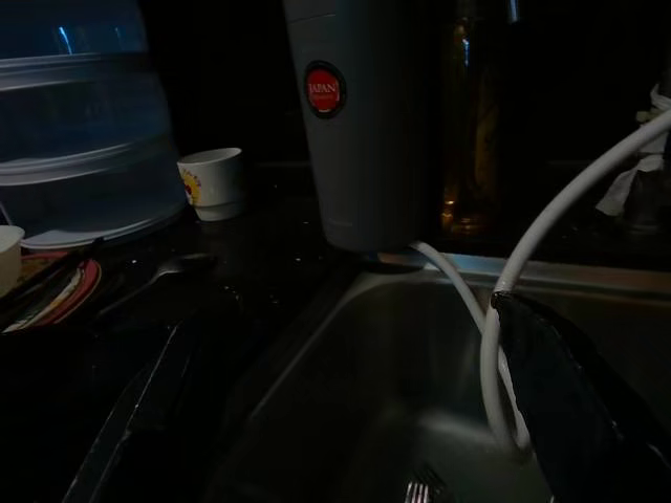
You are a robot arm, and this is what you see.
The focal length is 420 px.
(1) Hey, how wide's the white cup at x=213, y=175? Roughly is fine.
Solution: roughly 3 inches
(2) What's the z-distance of the white cup at x=213, y=175 from the camera? Roughly is fine.
Solution: roughly 21 inches
